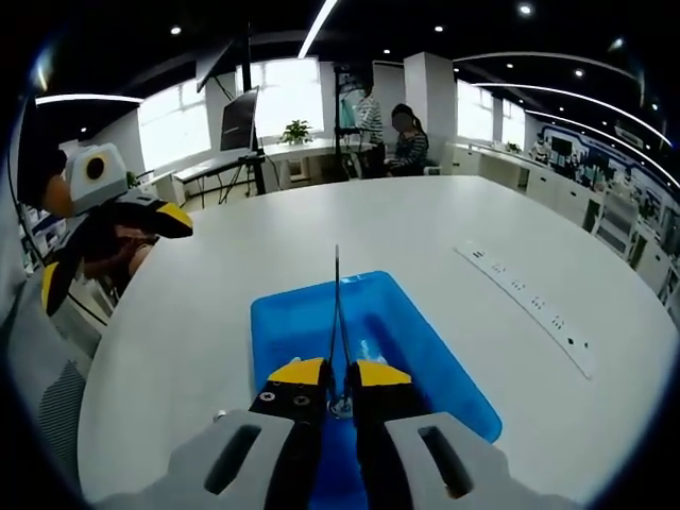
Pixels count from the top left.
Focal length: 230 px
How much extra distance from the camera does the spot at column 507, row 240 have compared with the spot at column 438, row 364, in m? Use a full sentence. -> The difference in camera distance, the spot at column 507, row 240 minus the spot at column 438, row 364, is 0.208 m.
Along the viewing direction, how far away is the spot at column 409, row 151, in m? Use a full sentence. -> The distance from the camera to the spot at column 409, row 151 comes out to 1.857 m.
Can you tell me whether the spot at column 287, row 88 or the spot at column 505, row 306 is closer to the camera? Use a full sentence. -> For the spot at column 287, row 88 versus the spot at column 505, row 306, closer to the camera is the spot at column 505, row 306.
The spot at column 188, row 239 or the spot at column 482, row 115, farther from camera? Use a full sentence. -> Given the spot at column 188, row 239 and the spot at column 482, row 115, the farther one from the lens is the spot at column 482, row 115.
